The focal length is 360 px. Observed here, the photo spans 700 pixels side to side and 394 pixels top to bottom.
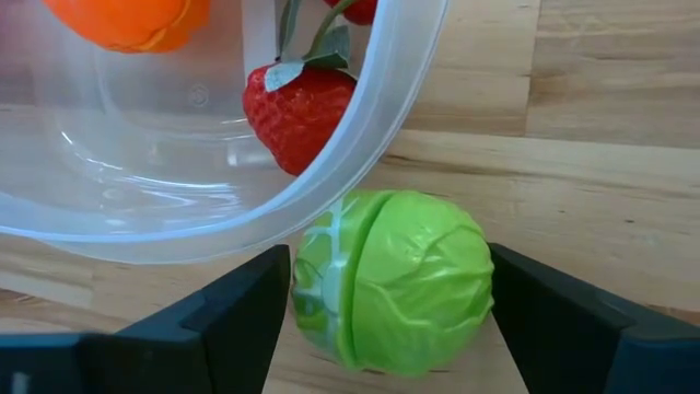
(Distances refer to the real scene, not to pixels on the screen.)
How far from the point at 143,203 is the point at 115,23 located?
0.217 feet

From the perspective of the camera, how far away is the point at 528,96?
0.343 feet

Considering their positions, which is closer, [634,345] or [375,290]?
[634,345]

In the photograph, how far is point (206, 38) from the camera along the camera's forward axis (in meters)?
0.13

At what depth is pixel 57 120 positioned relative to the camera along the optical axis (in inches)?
5.88

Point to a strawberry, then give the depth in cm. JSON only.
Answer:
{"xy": [295, 115], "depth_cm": 10.3}

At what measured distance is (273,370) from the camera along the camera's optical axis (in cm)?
13.4

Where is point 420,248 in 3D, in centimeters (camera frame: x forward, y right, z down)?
(8.3, 1.5, 1.1)

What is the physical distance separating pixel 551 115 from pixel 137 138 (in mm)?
150

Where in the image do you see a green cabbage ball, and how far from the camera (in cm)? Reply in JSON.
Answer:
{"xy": [395, 278], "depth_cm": 8.1}

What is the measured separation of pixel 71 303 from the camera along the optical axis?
0.16 meters

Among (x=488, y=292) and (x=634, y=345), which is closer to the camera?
(x=634, y=345)

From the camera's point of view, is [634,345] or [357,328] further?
[357,328]

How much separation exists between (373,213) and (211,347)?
46 mm

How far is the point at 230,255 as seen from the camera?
134 mm

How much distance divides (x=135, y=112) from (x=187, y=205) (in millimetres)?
44

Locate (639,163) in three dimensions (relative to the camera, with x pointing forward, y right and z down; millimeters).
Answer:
(98, 79, -10)

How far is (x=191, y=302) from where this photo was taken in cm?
6.9

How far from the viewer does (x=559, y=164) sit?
10.4 centimetres
